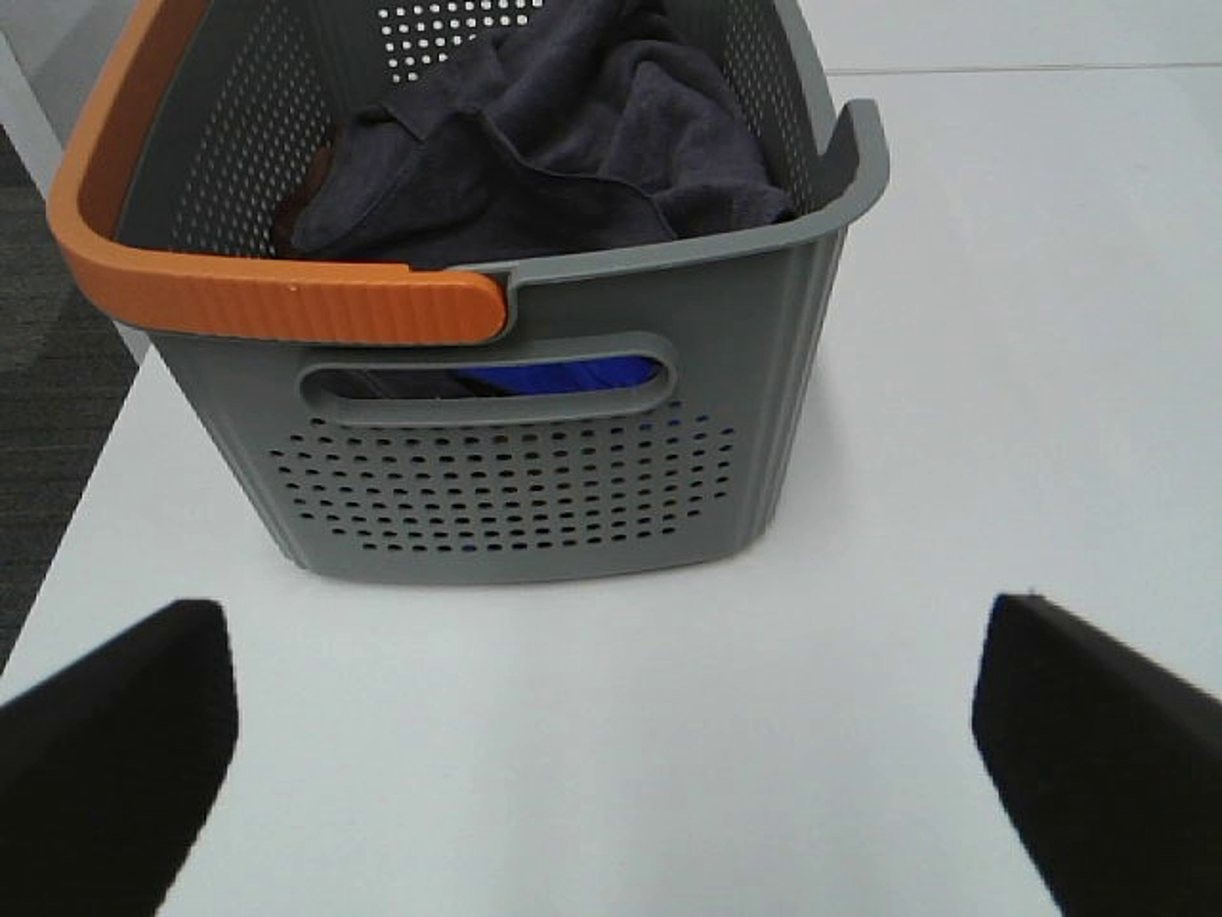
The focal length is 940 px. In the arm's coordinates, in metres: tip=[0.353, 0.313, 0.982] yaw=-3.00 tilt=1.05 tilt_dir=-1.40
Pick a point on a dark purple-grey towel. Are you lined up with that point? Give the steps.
Dark purple-grey towel: at (556, 155)
Going straight down, the gripper lands: below the picture
Gap right in the picture ≈ -0.031 m
Gap up in the picture ≈ 0.374 m
Picture right, in the arm's axes = (cos(yaw), sin(yaw)) = (cos(-3.00), sin(-3.00)) = (-0.990, -0.141)
Picture up, in the arm's axes = (-sin(yaw), cos(yaw)) = (0.141, -0.990)
Move = gap right · picture right + gap up · picture up = -0.031 · (-0.990, -0.141) + 0.374 · (0.141, -0.990) = (0.083, -0.366) m
Goal = tip + move = (0.353, 0.313) + (0.083, -0.366) = (0.436, -0.053) m
Distance to move = √(0.083² + (-0.366)²) = 0.375 m
Lined up (within 0.02 m)? 0.375 ≥ 0.02, so no
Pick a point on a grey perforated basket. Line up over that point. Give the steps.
Grey perforated basket: at (556, 480)
Going straight down, the gripper lands: below the picture
Gap right in the picture ≈ -0.024 m
Gap up in the picture ≈ 0.153 m
Picture right, in the arm's axes = (cos(yaw), sin(yaw)) = (cos(-3.00), sin(-3.00)) = (-0.990, -0.141)
Picture up, in the arm's axes = (-sin(yaw), cos(yaw)) = (0.141, -0.990)
Move = gap right · picture right + gap up · picture up = -0.024 · (-0.990, -0.141) + 0.153 · (0.141, -0.990) = (0.045, -0.148) m
Goal = tip + move = (0.353, 0.313) + (0.045, -0.148) = (0.398, 0.165) m
Distance to move = √(0.045² + (-0.148)²) = 0.155 m
Lined up before the move (within 0.02 m)? 0.155 ≥ 0.02, so no
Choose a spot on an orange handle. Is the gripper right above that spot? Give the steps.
Orange handle: at (251, 287)
Going straight down, the gripper lands: below the picture
Gap right in the picture ≈ -0.101 m
Gap up in the picture ≈ 0.144 m
Picture right, in the arm's axes = (cos(yaw), sin(yaw)) = (cos(-3.00), sin(-3.00)) = (-0.990, -0.141)
Picture up, in the arm's axes = (-sin(yaw), cos(yaw)) = (0.141, -0.990)
Move = gap right · picture right + gap up · picture up = -0.101 · (-0.990, -0.141) + 0.144 · (0.141, -0.990) = (0.120, -0.128) m
Goal = tip + move = (0.353, 0.313) + (0.120, -0.128) = (0.473, 0.185) m
Distance to move = √(0.120² + (-0.128)²) = 0.175 m
Lined up (within 0.02 m)? 0.175 ≥ 0.02, so no
